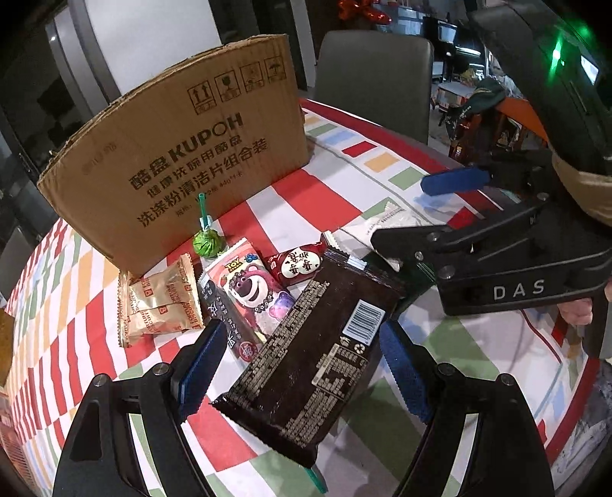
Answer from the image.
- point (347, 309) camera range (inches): 5.1
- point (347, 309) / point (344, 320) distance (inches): 0.3
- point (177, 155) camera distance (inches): 6.0
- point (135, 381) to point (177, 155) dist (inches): 6.3
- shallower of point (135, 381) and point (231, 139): point (135, 381)
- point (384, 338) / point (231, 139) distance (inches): 7.3
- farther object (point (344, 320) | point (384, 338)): point (344, 320)
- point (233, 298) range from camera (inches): 6.0
